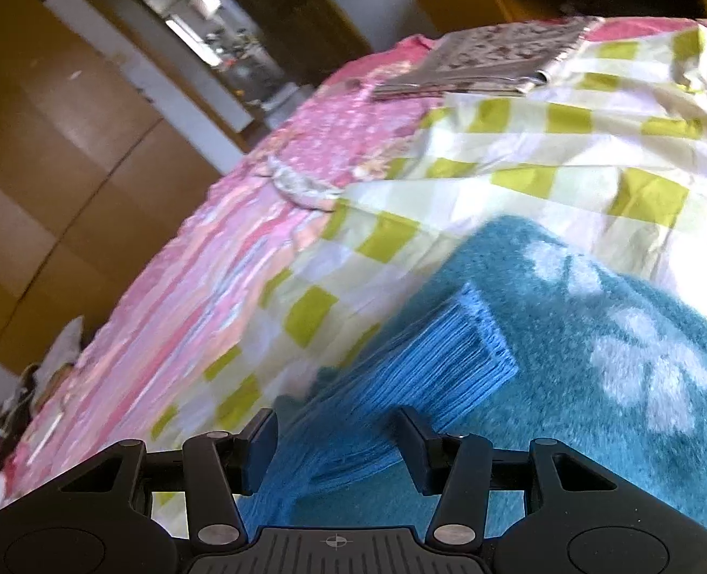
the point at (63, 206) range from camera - 163.5 centimetres.
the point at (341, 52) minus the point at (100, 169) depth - 49.6 centimetres.
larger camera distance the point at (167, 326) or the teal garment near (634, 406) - The point at (167, 326).
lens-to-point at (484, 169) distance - 38.1 centimetres.
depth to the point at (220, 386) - 41.5 centimetres.
